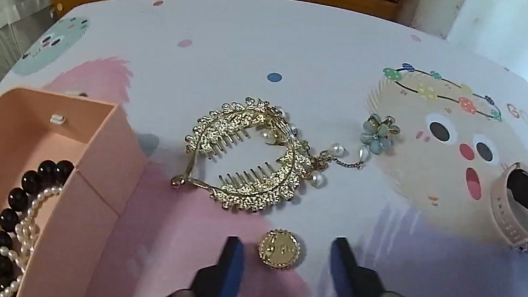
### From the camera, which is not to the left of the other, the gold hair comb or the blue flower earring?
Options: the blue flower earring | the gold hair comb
the blue flower earring

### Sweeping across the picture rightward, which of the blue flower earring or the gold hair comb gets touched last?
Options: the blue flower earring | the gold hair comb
the blue flower earring

